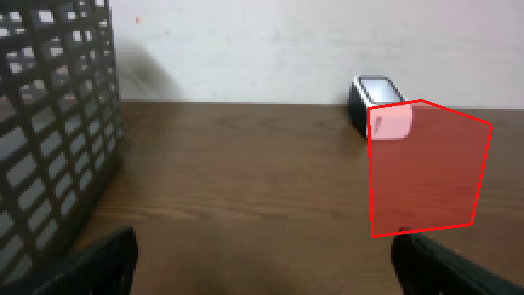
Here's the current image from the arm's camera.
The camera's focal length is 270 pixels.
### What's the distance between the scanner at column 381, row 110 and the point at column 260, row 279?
Roughly 0.355 meters.

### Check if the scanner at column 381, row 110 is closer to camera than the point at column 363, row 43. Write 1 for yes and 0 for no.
1

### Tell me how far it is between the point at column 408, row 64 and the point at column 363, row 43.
I'd say 0.122 meters.

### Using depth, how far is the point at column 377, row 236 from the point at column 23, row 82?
The distance is about 0.360 meters.

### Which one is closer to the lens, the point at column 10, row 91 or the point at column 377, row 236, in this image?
The closer one is the point at column 10, row 91.

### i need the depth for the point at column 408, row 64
I'd estimate 0.587 meters.

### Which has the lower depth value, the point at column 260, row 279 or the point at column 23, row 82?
Should be the point at column 23, row 82.

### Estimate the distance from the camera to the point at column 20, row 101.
I'd estimate 0.187 meters.

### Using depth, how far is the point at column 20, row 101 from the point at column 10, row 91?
Around 0.011 meters, point to point.

